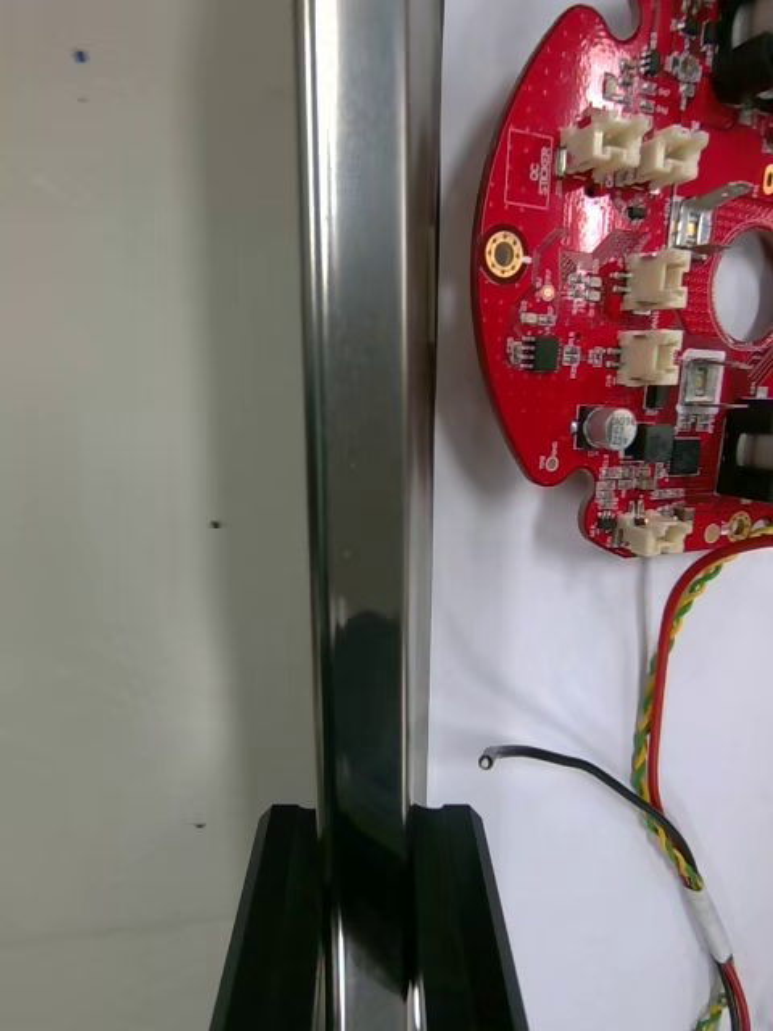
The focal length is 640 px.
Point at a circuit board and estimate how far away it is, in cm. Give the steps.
Location: (607, 205)
Opposite edges: (622, 41), (622, 554)
Span in the image = 554 - 41 = 513 px
Real span ≈ 9.7 cm
Depth = focal length · real span / span in the image = 640 · 9.7 / 513 = 12.1 cm
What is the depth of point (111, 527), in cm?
12.1
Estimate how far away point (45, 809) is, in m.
0.13
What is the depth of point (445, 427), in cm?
12.9
